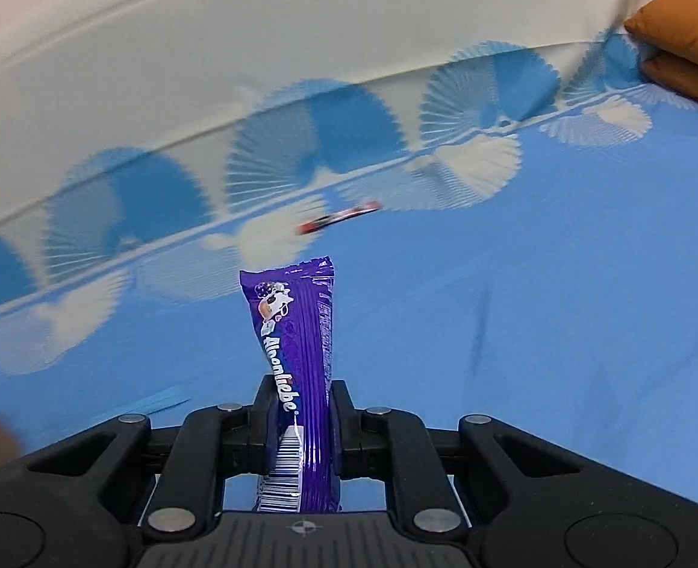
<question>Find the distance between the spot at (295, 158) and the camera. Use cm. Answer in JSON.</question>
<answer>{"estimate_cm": 62.5}</answer>
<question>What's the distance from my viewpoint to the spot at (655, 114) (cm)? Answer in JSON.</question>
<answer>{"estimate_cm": 59.6}</answer>
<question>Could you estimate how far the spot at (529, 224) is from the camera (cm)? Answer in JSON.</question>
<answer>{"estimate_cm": 47.0}</answer>
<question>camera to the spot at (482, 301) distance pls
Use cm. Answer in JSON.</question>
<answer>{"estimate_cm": 40.3}</answer>
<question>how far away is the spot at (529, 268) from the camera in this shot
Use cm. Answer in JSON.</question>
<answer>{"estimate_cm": 42.0}</answer>
